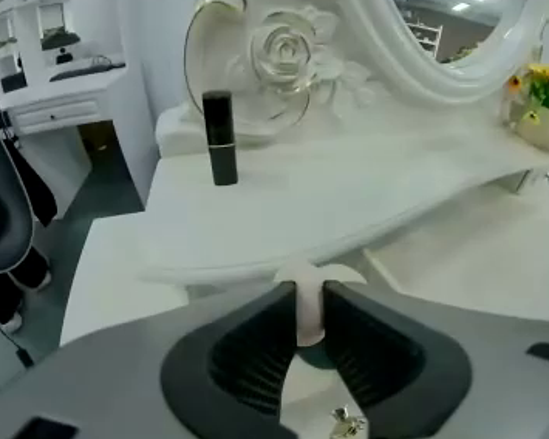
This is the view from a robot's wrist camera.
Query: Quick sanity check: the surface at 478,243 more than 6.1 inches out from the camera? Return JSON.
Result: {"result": true}
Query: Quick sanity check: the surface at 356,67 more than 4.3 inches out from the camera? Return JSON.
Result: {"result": true}
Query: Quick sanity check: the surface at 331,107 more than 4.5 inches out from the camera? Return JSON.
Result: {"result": true}
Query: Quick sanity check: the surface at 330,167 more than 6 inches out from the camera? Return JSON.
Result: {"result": true}
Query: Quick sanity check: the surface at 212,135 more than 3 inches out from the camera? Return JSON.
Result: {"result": true}
